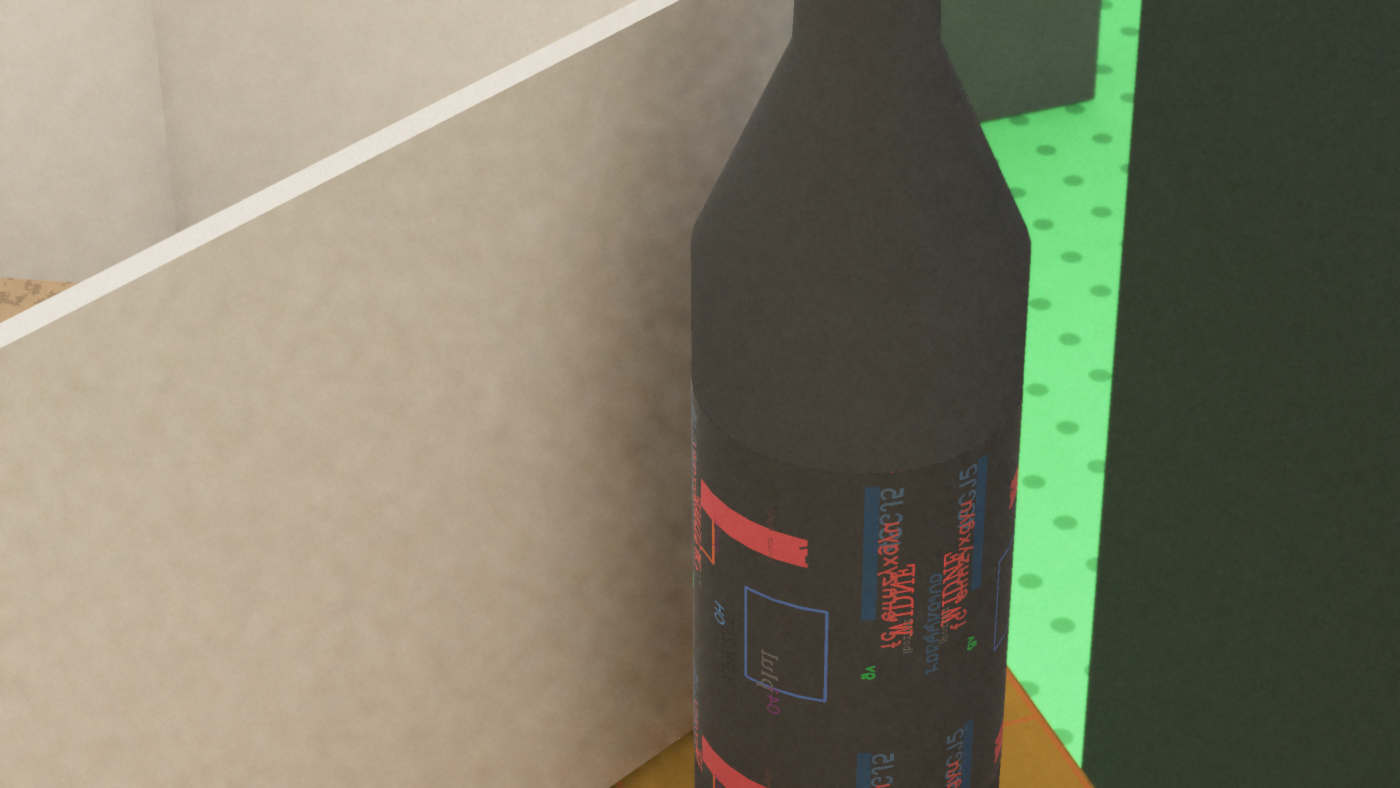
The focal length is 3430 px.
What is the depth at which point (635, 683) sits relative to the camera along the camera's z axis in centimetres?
88.1

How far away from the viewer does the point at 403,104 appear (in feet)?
3.10

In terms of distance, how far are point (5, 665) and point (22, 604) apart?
0.01 metres

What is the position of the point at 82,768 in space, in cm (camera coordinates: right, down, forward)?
(-13.2, 8.0, 73.5)

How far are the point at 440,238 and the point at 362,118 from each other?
8.46 inches

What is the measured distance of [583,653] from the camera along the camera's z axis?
858 millimetres

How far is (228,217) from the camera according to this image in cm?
70.7

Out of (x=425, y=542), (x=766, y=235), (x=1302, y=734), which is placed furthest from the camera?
(x=1302, y=734)

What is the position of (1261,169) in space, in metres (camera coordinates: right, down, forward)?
(0.218, -0.087, 1.333)

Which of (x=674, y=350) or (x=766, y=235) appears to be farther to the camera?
(x=674, y=350)

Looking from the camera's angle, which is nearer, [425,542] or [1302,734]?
[425,542]

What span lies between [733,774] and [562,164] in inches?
6.12

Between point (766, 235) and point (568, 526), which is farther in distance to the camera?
point (568, 526)

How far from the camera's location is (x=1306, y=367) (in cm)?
133.2

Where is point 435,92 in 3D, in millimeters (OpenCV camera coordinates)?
(-72, -82, 931)

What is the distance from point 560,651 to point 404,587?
2.72 inches

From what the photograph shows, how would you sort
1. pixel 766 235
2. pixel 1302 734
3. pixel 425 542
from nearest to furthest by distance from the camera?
1. pixel 766 235
2. pixel 425 542
3. pixel 1302 734

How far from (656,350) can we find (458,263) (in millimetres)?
83

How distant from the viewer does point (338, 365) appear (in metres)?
0.74

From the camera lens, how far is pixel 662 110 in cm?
79.4

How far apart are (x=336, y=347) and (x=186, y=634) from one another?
0.230 ft

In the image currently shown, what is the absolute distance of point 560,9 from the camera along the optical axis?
2.879 ft

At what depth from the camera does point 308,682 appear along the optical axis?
78.1 centimetres
